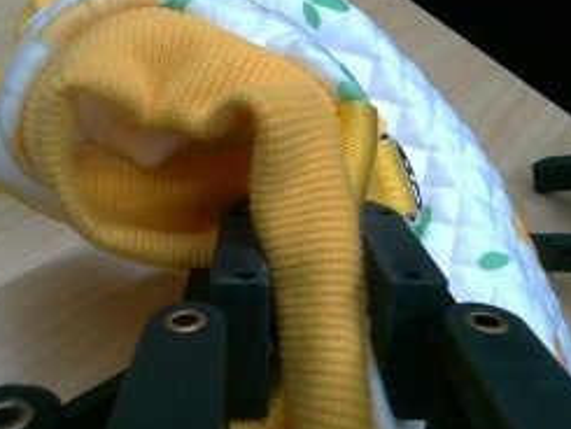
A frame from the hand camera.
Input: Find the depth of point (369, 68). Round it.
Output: I'd estimate 13 cm.
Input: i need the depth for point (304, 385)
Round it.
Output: Approximately 8 cm.
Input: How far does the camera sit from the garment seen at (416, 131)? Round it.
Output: I'd say 13 cm.
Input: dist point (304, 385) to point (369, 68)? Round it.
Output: Just about 8 cm.
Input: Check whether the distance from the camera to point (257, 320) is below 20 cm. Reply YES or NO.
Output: YES.
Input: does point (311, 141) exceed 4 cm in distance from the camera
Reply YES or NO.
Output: YES.
